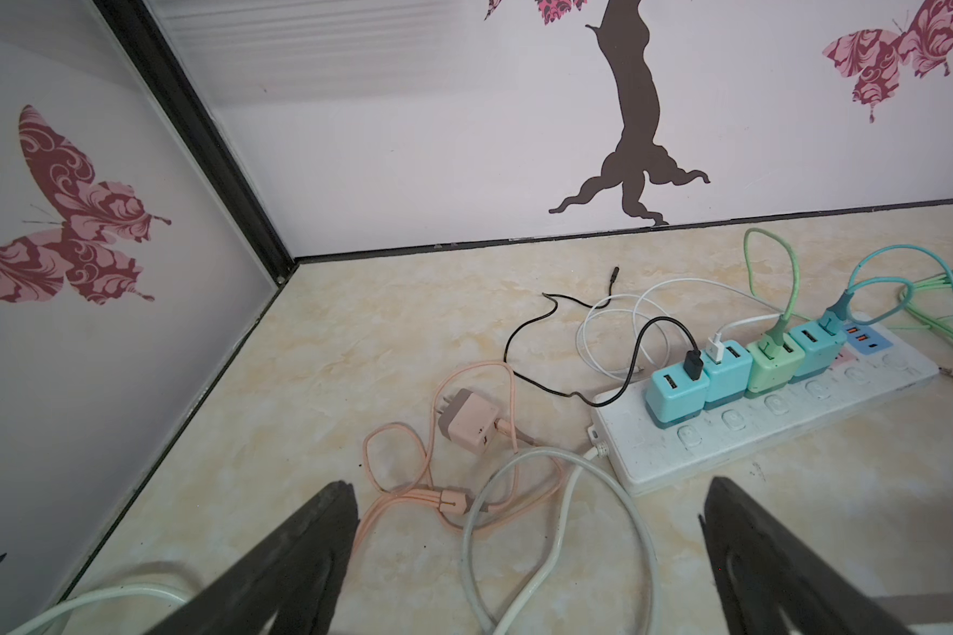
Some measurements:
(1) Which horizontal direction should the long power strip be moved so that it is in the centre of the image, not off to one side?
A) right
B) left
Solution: B
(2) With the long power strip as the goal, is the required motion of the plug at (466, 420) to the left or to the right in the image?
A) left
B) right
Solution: B
